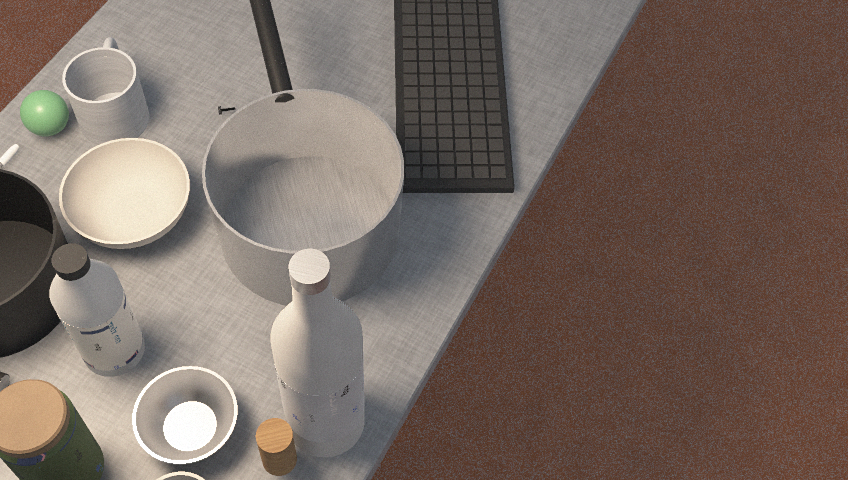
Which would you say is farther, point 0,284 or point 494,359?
point 494,359

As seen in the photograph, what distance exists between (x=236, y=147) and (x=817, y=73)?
5.305 feet

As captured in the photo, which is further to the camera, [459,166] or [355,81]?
[355,81]

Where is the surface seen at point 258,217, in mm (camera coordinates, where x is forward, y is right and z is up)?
(1136, -180, 24)

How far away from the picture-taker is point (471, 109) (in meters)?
1.209

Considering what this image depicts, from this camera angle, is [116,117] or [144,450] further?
[116,117]

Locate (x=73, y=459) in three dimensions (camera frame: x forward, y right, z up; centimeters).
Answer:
(90.5, -30.3, -19.0)

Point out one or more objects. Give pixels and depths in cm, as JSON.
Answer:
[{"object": "mug", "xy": [103, 83], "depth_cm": 120.0}, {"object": "cylinder", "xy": [276, 446], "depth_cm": 94.0}]

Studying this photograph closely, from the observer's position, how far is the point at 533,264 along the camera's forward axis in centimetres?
201.2

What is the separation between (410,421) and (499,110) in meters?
0.789

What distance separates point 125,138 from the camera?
3.713 ft

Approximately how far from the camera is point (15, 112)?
1.202 m

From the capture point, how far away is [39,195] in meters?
1.042

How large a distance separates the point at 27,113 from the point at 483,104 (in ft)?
1.669

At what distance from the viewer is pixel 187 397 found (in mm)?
1021

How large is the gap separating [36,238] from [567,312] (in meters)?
1.097

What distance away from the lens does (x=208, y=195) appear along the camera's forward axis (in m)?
1.016

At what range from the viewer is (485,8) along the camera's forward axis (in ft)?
4.242
